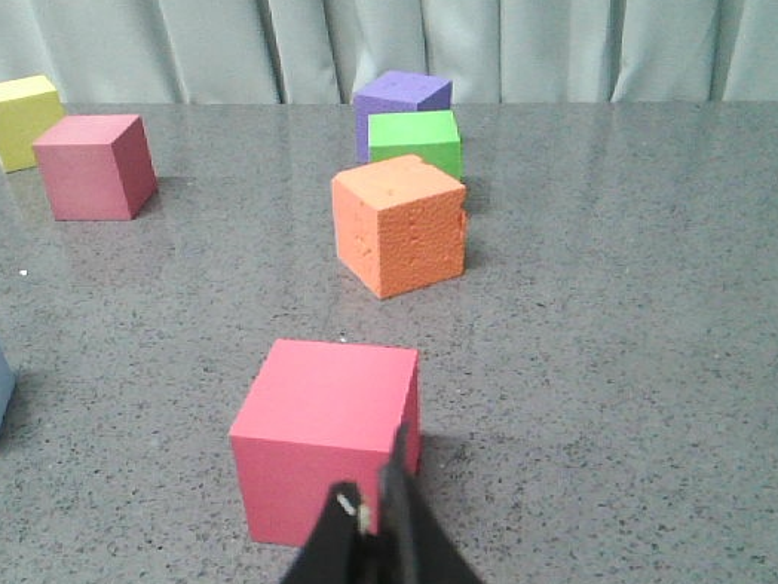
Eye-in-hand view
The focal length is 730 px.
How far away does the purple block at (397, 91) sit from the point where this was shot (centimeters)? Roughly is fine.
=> It's roughly 58cm from the lens.
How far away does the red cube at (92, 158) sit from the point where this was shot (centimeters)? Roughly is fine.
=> It's roughly 53cm from the lens.
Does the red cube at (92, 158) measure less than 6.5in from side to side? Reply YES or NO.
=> YES
